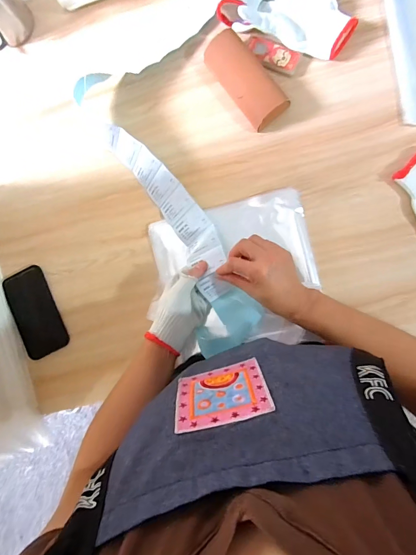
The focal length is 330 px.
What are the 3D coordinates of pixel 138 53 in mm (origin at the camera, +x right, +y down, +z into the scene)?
(-120, -388, 570)

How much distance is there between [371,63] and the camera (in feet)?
1.697

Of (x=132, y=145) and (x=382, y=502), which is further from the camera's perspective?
(x=132, y=145)

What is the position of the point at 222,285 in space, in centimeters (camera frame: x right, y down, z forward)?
(2.2, 1.2, 48.8)

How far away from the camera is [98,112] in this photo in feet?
1.849

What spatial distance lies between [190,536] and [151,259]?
411 mm

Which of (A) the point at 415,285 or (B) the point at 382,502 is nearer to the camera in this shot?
(B) the point at 382,502

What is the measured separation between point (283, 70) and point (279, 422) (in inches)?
20.77

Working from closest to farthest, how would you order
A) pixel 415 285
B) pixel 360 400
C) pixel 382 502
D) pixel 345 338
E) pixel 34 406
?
1. pixel 382 502
2. pixel 360 400
3. pixel 345 338
4. pixel 415 285
5. pixel 34 406

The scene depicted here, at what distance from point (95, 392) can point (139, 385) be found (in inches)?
5.96

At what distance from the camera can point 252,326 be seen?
18.91 inches

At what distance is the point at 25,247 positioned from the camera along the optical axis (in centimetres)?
60.0

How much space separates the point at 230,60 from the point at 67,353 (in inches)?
21.31

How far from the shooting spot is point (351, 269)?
20.28 inches

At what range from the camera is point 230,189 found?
53.9cm

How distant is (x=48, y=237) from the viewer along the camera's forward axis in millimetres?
598

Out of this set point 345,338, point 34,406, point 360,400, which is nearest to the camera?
point 360,400

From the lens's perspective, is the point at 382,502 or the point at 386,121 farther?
the point at 386,121

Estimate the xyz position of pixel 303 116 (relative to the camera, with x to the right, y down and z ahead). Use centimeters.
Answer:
(15.5, -26.1, 53.3)

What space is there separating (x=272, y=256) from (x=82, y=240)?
34.9 centimetres

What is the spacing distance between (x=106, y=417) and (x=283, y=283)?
0.284 metres

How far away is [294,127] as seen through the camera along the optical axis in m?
0.536

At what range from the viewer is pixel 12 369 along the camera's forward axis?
530 millimetres
